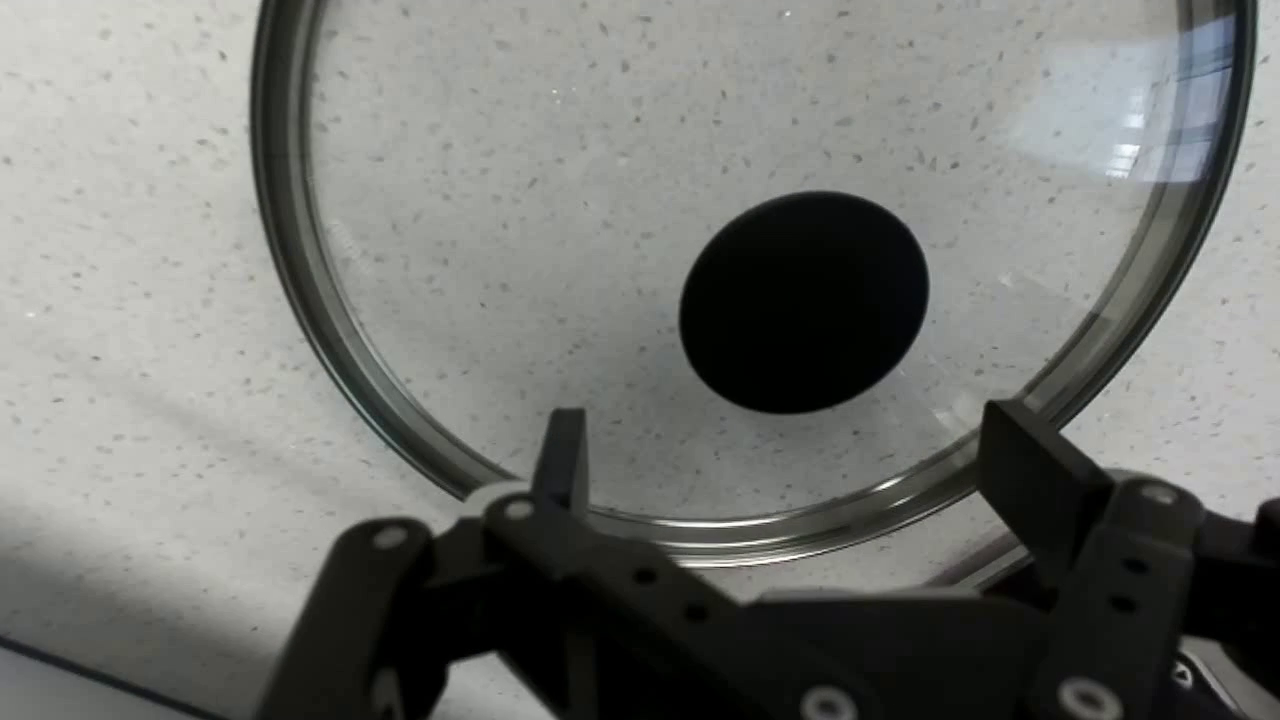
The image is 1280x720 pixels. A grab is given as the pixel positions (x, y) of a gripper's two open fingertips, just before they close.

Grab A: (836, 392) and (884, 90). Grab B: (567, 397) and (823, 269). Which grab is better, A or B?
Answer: A

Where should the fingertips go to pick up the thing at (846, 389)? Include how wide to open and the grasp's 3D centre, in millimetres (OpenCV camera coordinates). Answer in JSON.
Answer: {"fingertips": [[646, 334], [917, 185]], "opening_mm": 81, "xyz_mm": [35, -24, 195]}

